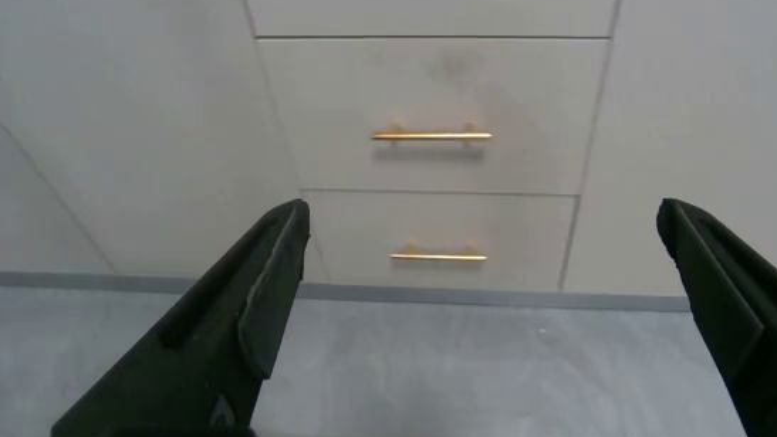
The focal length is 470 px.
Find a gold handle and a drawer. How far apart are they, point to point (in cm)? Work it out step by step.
Gold handle: pixel (395, 135), depth ≈ 57.8 cm
Drawer: pixel (513, 87), depth ≈ 53.8 cm
Offset in the image plane ≈ 14.9 cm
Depth offset = 57.8 − 53.8 = 4.0 cm
Straight-line distance = √(offset in the image plane² + depth offset²) = √(14.9² + 4.0²) = 15.4 cm
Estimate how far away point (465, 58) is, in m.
0.519
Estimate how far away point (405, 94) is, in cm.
55.3
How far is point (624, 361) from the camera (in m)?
0.799
